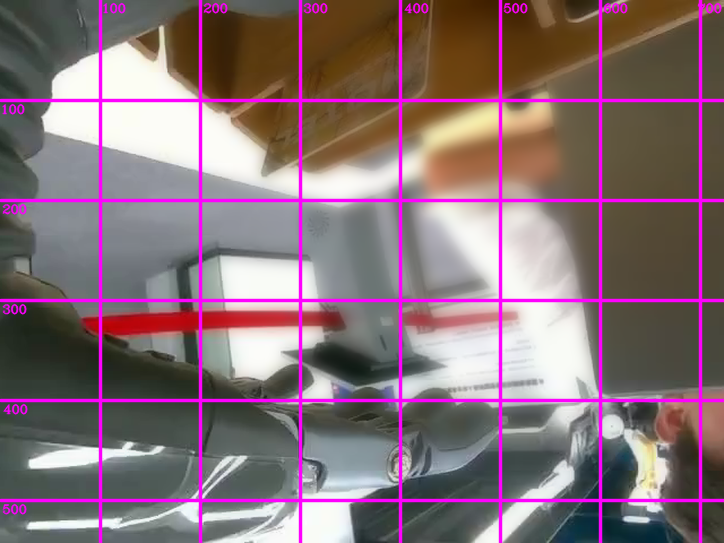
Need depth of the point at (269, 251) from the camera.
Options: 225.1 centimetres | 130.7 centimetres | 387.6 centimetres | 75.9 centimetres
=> 387.6 centimetres
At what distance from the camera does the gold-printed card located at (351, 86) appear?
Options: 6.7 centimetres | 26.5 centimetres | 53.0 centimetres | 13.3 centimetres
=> 13.3 centimetres
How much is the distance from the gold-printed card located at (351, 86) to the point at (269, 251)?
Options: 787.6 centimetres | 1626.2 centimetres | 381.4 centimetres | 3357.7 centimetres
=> 381.4 centimetres
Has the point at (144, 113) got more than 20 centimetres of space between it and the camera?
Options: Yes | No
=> Yes
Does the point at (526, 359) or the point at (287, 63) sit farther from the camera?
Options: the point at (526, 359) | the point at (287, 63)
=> the point at (526, 359)
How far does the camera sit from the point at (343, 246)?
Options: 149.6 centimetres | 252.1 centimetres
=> 149.6 centimetres
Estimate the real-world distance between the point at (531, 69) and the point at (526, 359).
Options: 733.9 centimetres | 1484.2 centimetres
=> 733.9 centimetres
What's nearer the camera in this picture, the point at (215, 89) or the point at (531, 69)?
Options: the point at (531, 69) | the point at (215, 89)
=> the point at (531, 69)
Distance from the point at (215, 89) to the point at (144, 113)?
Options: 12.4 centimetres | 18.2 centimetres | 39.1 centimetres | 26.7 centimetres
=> 26.7 centimetres
